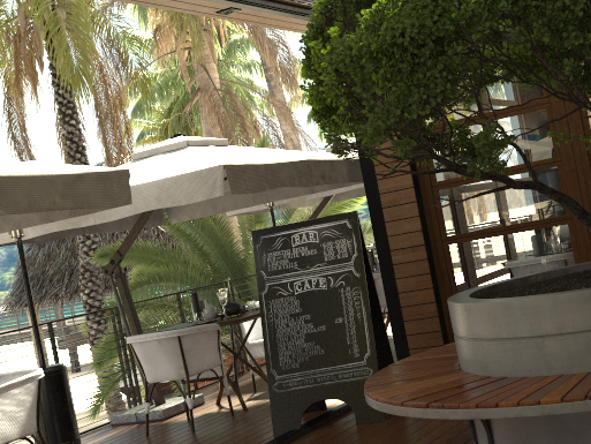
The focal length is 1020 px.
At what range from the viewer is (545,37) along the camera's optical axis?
346 cm

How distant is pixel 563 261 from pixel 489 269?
0.61m

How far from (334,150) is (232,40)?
4325cm

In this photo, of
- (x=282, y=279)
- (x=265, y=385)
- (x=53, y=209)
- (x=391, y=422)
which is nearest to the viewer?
(x=53, y=209)

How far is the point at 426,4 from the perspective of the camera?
11.9 ft

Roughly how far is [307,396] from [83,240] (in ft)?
30.6

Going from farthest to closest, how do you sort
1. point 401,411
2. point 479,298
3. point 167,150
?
point 167,150
point 479,298
point 401,411

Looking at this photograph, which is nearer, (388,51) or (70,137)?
(388,51)

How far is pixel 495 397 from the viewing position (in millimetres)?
3905

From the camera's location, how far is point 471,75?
18.5ft

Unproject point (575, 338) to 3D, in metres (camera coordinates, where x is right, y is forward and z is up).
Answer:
(1.13, 4.07, -0.47)

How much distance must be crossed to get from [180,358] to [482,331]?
375 cm

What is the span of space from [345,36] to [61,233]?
18.4 ft

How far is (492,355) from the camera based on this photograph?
438 centimetres

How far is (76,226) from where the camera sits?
25.3 ft

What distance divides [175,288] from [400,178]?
687 cm

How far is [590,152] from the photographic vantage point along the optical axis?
7563 millimetres

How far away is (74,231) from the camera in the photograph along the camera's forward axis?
30.0 feet

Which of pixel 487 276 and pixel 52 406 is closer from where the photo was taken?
pixel 52 406

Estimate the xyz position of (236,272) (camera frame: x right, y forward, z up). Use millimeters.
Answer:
(-865, 15246, -754)

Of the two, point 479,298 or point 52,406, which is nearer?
point 479,298

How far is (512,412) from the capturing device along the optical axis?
3.75m

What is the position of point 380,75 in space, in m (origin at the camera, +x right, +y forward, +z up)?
(0.32, 3.79, 0.54)
